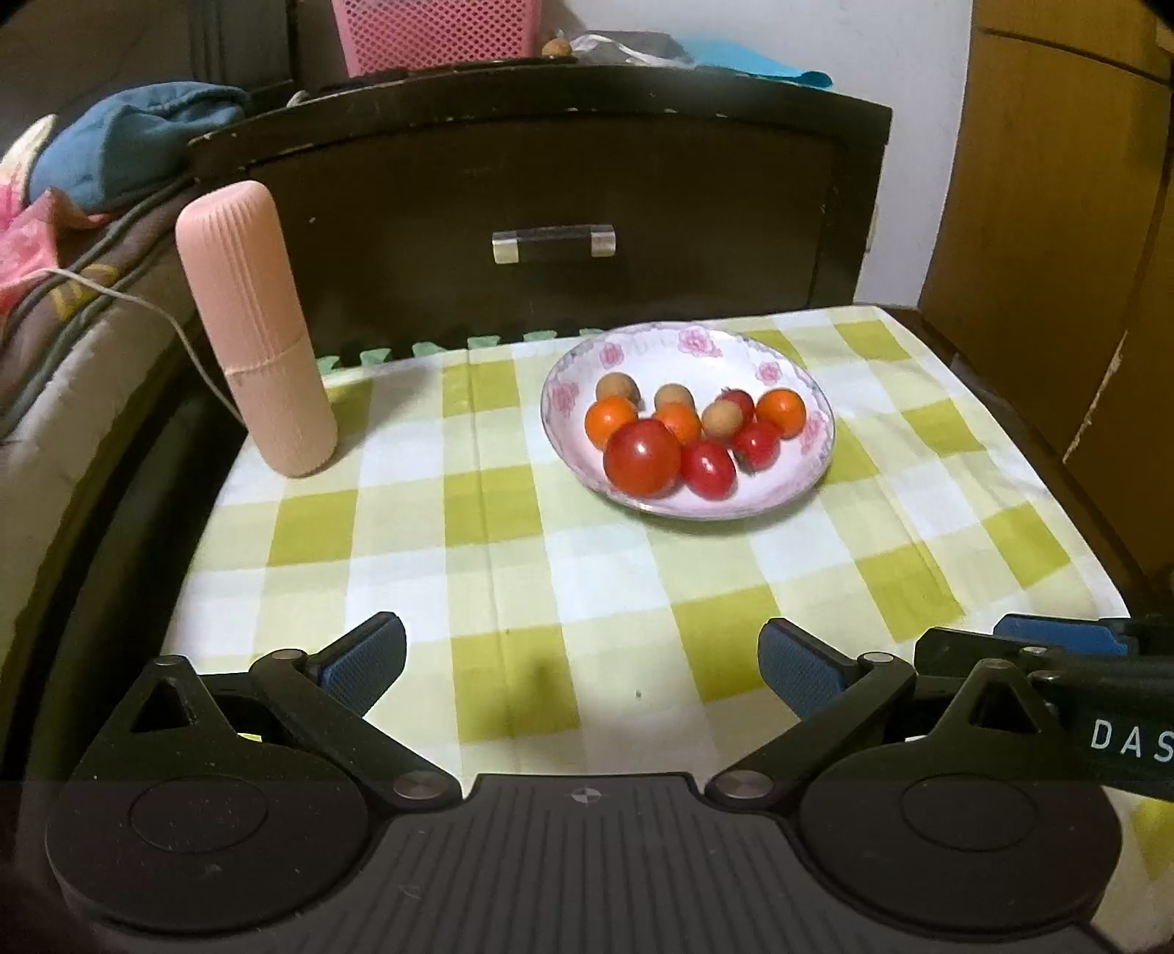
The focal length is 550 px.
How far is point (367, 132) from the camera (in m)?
0.29
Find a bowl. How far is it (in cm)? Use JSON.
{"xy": [703, 359], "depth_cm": 37.6}
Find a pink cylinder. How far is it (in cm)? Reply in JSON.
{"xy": [230, 240], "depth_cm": 20.1}
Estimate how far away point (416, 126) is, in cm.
29.4
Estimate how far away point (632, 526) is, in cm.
29.9
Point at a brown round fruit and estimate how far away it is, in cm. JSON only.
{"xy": [670, 392], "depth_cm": 33.4}
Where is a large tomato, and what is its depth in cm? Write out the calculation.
Location: (642, 459)
Edges: (615, 432), (670, 487)
Size in the image = √((670 - 615)² + (487 - 432)²) = 78 px
True size ≈ 4.1 cm
Distance = focal length · true size / size in the image = 550 · 4.1 / 78 = 28.9 cm
